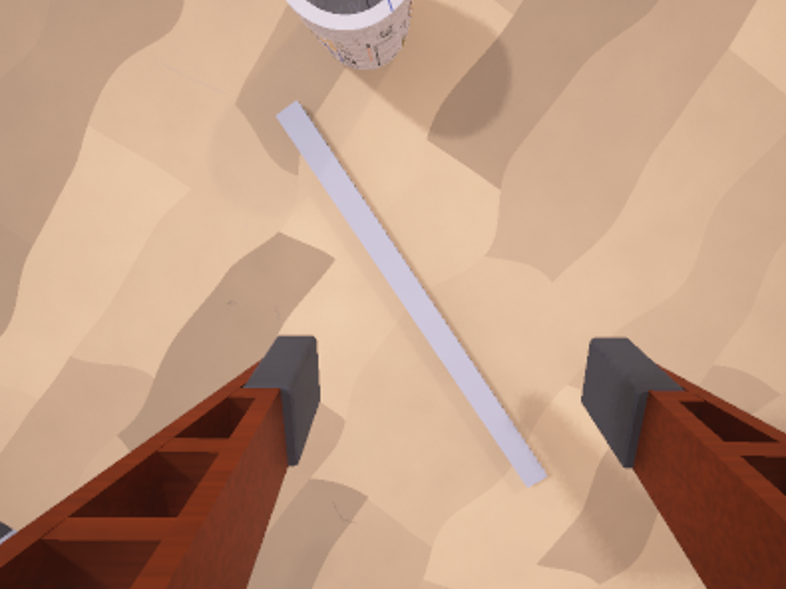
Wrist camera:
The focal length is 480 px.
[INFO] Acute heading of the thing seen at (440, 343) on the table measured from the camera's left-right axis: 56°
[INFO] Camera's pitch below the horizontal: 81°
